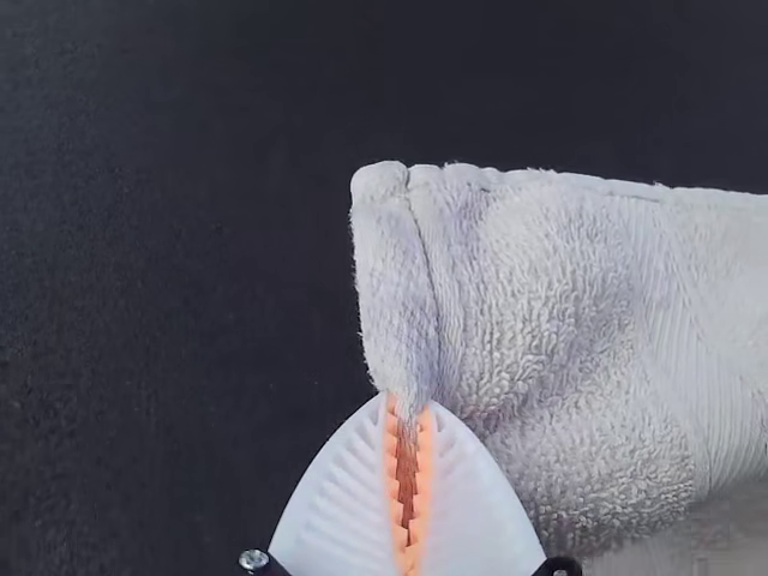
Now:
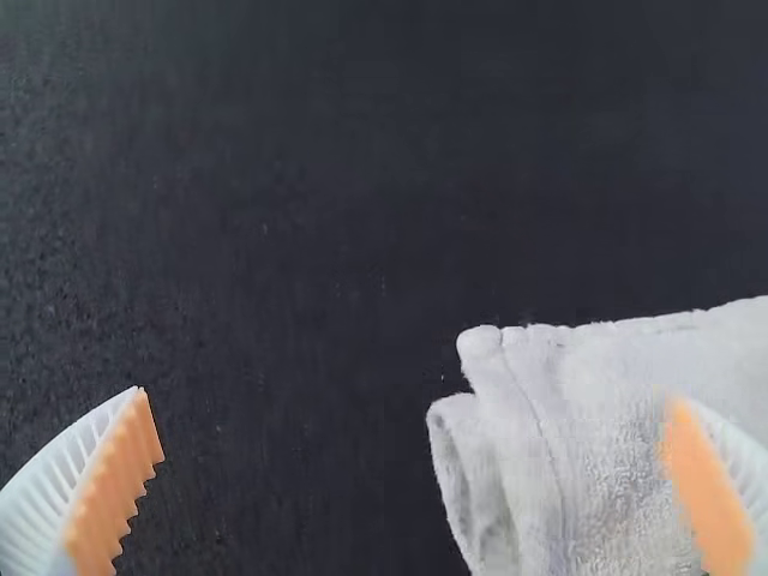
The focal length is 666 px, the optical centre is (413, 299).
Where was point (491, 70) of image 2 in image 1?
[466, 89]
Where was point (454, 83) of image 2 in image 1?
[425, 110]
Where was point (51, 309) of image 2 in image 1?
[21, 410]
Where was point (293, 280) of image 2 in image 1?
[265, 367]
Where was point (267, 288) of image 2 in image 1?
[238, 378]
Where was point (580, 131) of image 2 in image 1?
[568, 156]
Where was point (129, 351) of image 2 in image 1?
[105, 455]
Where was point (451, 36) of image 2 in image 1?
[420, 51]
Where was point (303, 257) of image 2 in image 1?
[273, 339]
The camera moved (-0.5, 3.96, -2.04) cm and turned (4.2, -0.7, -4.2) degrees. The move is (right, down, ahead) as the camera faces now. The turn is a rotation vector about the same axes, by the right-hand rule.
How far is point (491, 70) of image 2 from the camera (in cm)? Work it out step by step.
Match in image 1: (466, 89)
Lens distortion: too large to triangulate
Estimated depth: about 28.5 cm
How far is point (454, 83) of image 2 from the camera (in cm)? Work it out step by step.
Match in image 1: (425, 110)
Lens distortion: too large to triangulate
Estimated depth: about 27.8 cm
